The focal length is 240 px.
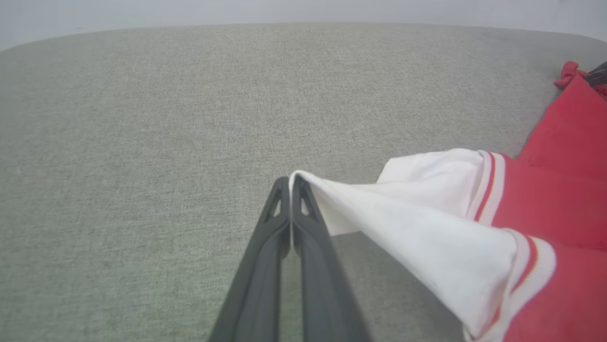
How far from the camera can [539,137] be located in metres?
0.197

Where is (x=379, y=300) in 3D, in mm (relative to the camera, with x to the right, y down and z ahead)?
(41, 70, 130)

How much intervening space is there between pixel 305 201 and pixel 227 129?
0.396ft

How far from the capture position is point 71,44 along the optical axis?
10.90 inches

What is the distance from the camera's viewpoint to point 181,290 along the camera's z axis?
12.4cm

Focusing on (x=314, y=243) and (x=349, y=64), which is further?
(x=349, y=64)

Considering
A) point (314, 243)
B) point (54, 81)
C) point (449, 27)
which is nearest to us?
point (314, 243)

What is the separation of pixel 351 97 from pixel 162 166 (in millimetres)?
164

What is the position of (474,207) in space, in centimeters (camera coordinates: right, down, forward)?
(10.8, 2.3, 15.0)

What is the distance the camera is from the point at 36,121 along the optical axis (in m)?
0.187

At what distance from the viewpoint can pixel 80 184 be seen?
0.154m

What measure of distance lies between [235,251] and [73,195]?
0.372 feet

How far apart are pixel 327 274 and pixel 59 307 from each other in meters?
0.147

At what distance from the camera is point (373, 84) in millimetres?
233

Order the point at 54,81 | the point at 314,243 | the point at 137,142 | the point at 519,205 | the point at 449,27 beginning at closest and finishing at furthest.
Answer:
1. the point at 314,243
2. the point at 519,205
3. the point at 137,142
4. the point at 54,81
5. the point at 449,27

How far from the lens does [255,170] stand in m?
0.166

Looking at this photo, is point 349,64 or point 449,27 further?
point 449,27

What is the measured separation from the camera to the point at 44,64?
0.244 metres

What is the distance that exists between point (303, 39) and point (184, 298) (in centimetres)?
28.7

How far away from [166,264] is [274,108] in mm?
138

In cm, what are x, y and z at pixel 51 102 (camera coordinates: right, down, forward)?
(-22.5, -6.1, 20.2)

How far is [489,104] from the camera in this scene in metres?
0.224

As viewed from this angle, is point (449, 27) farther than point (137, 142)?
Yes
